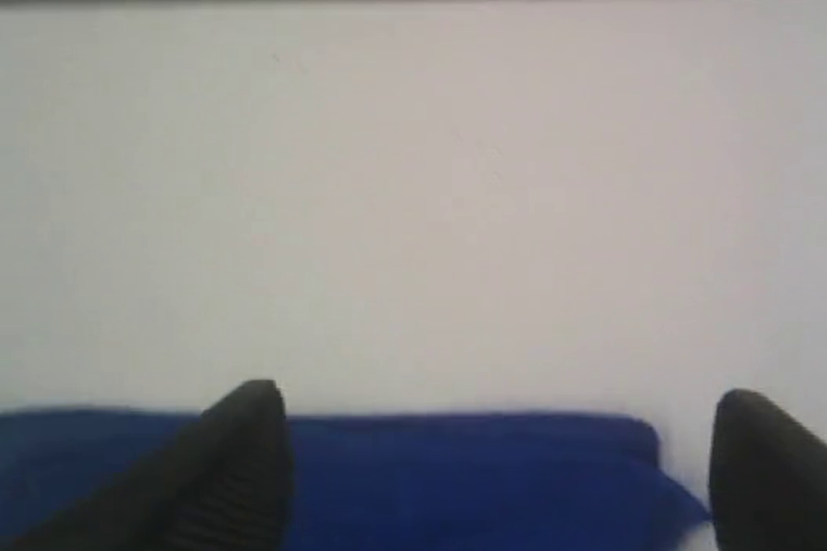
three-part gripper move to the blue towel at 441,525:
2 cm left, then 13 cm down, then 13 cm forward
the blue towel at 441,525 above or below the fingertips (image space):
below
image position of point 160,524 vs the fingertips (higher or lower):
lower
